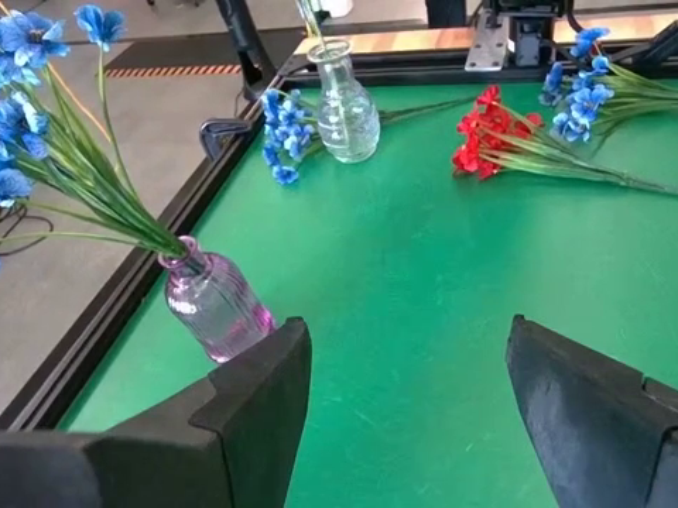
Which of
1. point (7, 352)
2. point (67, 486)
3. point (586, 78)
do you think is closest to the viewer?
point (67, 486)

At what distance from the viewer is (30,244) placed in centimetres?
215.4

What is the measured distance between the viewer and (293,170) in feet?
1.864

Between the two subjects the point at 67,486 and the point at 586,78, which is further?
the point at 586,78

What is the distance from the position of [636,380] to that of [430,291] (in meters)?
0.344

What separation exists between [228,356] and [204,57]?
3141mm

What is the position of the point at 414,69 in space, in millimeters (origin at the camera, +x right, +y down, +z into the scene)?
(110, -265, 653)

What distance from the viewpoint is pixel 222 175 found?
1.990 ft

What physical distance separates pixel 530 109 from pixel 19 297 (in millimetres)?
2098

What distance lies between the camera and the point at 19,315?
6.102 feet

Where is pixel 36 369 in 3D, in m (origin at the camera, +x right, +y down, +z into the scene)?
(-1.055, 0.403, 1.658)

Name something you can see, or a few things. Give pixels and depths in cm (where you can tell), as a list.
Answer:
- loose blue sprig (284, 130): 59.4 cm
- clear vase (343, 119)

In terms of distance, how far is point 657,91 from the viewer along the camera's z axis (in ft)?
1.614

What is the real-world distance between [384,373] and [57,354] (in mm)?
1681

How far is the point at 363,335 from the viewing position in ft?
1.314

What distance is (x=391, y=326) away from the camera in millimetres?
398

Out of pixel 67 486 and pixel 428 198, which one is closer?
pixel 67 486

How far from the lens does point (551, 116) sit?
53.2 cm
